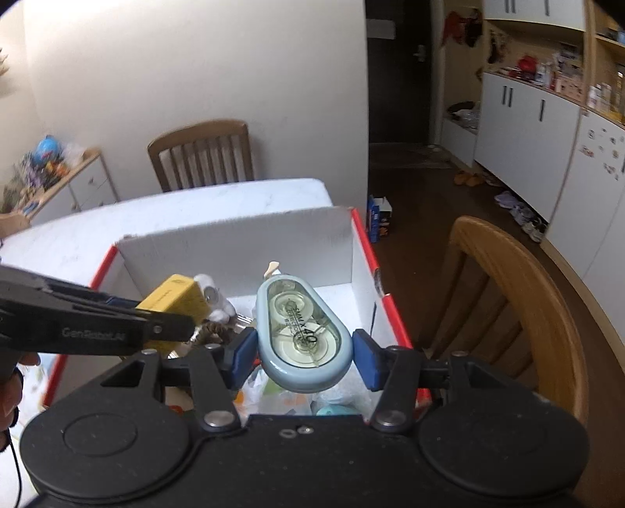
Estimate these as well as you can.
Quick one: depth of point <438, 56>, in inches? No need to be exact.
81 inches.

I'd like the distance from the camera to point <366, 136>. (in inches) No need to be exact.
48 inches.

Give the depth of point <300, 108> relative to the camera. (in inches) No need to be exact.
44 inches.

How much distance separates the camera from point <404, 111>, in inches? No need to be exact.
100 inches.

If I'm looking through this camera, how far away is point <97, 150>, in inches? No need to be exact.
43 inches.

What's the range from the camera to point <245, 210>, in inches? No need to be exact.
21 inches.

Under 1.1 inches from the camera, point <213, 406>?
No.

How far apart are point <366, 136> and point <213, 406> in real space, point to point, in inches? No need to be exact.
54 inches.

